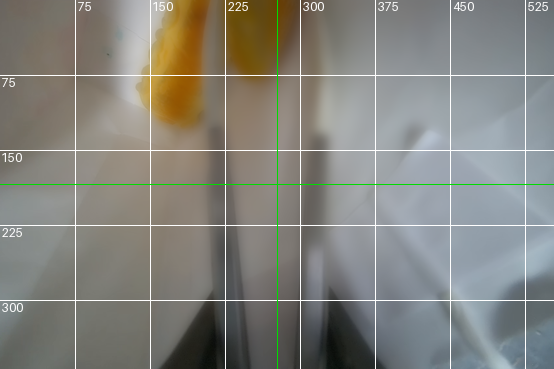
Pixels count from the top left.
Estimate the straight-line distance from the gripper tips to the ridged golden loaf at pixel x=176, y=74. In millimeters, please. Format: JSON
{"answer_mm": 174}

